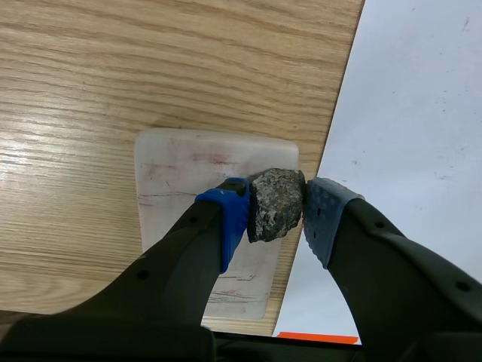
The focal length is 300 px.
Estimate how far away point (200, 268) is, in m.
0.10
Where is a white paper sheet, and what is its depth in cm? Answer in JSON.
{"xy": [404, 146], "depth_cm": 11.5}
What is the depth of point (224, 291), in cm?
13.9
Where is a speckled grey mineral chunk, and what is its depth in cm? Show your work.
Position in the image: (279, 190)
Edges: (250, 204), (301, 208)
Size in the image = √((301 − 250)² + (208 − 204)²) = 51 px
Physical size ≈ 2.2 cm
Depth = focal length × physical size / size in the image = 300 × 2.2 / 51 = 12.9 cm
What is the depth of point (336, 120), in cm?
10.9
